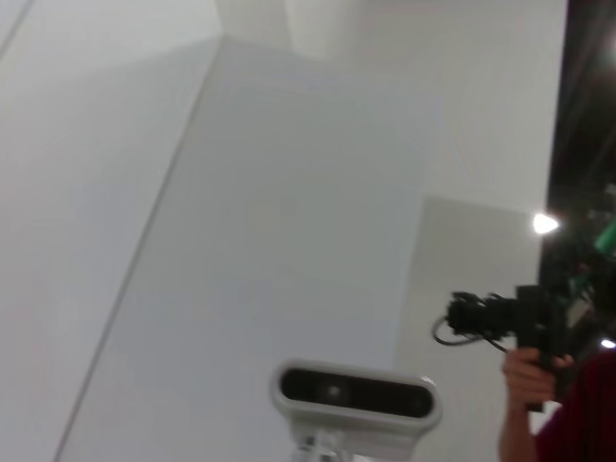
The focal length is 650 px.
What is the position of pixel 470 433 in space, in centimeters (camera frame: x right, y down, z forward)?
(43.7, 54.9, 177.5)

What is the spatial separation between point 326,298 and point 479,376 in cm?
110.4

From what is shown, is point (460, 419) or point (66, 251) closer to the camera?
point (66, 251)

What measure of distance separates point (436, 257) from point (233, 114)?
1191 millimetres

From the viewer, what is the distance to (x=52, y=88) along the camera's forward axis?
663 mm

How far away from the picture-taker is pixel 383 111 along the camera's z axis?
1072mm

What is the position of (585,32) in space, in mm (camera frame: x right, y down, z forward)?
(1626, -1165, 3896)

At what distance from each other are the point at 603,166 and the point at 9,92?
4578 mm

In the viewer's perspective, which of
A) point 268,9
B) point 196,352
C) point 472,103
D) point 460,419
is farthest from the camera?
point 472,103

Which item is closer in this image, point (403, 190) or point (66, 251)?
point (66, 251)

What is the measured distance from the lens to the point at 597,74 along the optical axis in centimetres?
406.2

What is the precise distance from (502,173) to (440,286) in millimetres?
469

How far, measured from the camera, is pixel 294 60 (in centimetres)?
110.3

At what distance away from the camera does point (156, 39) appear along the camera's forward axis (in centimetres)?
87.2

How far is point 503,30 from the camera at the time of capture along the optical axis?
8.223ft

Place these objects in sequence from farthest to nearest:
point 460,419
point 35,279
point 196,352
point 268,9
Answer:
point 460,419 > point 268,9 > point 196,352 > point 35,279

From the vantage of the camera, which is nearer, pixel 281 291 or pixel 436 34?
pixel 281 291

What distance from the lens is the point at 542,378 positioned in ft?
2.87

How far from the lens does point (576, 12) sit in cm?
381.9

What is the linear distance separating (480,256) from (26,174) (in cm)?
164.3

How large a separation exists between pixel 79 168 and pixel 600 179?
14.915ft

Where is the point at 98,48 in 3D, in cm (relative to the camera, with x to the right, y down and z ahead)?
(-23.5, -20.5, 73.7)

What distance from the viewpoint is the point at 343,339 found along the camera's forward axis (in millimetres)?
884
